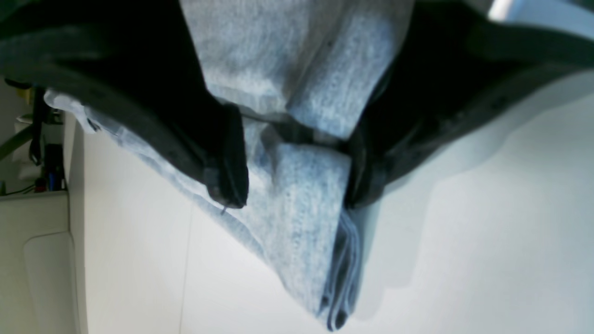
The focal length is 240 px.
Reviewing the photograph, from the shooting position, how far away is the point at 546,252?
0.07 metres

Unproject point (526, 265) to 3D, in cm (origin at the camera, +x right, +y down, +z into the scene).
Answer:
(6.6, 2.9, 7.2)

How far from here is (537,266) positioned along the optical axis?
2.75 inches

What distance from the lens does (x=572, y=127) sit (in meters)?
0.07

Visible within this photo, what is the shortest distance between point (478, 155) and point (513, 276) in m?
0.04

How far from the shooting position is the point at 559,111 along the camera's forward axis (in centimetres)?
6.7

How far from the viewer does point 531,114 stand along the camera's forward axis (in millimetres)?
71

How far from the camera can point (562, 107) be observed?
6.6 centimetres

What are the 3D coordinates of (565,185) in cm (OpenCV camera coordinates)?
(7.2, 0.5, 6.6)

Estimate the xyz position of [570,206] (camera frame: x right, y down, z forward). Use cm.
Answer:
(7.3, 1.1, 6.5)

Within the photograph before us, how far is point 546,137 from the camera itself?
0.227 feet

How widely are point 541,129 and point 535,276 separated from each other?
42 millimetres

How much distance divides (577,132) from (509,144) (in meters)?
0.02

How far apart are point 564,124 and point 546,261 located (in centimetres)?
3.8

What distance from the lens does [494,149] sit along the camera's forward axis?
0.08m

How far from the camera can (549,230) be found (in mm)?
68
